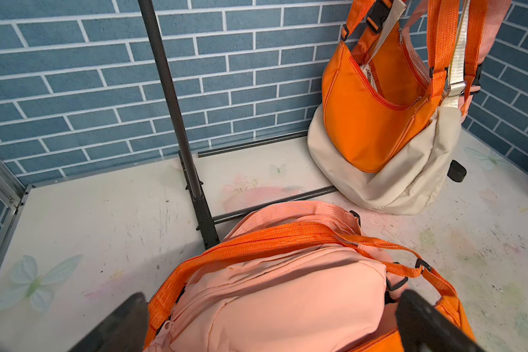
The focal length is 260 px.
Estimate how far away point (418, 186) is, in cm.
43.6
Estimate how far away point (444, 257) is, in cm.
47.3
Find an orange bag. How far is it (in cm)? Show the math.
Position in the image: (380, 107)
Endpoints: (347, 19), (480, 49)
Size in the image = sqrt((480 - 347)^2 + (49 - 19)^2) = 136 px
Real size ≈ 23.8 cm
Depth = focal length * real size / size in the image = 260 * 23.8 / 136 = 45.5 cm
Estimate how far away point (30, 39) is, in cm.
40.3
